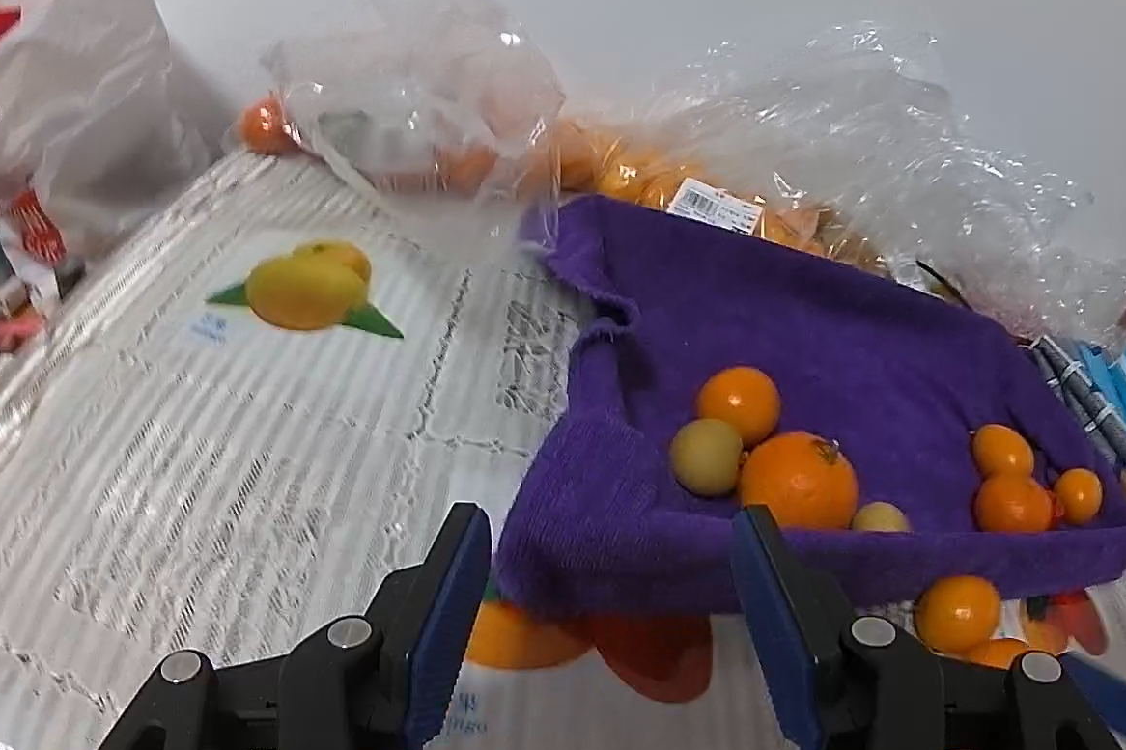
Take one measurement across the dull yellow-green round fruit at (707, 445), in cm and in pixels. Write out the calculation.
True span ≈ 2.7 cm
Edge pixels: (697, 495), (713, 418)
Span in pixels = √((713 − 697)² + (495 − 418)²) = 79 px
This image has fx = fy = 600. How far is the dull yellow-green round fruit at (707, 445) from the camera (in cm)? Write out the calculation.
Depth = focal length × true span ÷ span in pixels = 600 × 2.7 ÷ 79 = 20.5 cm
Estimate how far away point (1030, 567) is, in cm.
20.2
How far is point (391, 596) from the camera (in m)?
0.08
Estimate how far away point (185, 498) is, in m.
0.14
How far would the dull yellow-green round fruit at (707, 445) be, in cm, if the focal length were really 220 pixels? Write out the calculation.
Depth = focal length × true span ÷ span in pixels = 220 × 2.7 ÷ 79 = 7.5 cm
